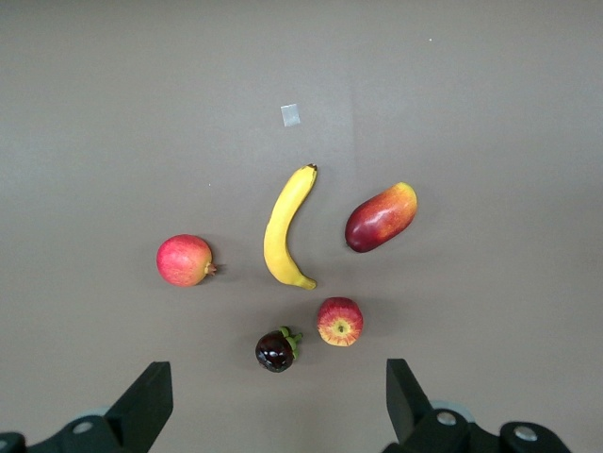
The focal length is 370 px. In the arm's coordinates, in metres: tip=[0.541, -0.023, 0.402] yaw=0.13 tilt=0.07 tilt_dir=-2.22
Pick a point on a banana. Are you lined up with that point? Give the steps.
Banana: at (285, 226)
Where the gripper would land: (311, 233)
Offset right in the picture ≈ -0.038 m
Offset up in the picture ≈ 0.014 m
Picture right, in the arm's axes = (cos(yaw), sin(yaw)) = (cos(0.13), sin(0.13)) = (0.992, 0.130)
Picture up, in the arm's axes = (-sin(yaw), cos(yaw)) = (-0.130, 0.992)
Move = offset right · picture right + offset up · picture up = -0.038 · (0.992, 0.130) + 0.014 · (-0.130, 0.992) = (-0.040, 0.009) m
Target = tip + move = (0.541, -0.023) + (-0.040, 0.009) = (0.501, -0.014) m
Distance to move = √((-0.040)² + 0.009²) = 0.041 m
Lined up (within 0.02 m)? 0.041 ≥ 0.02, so no
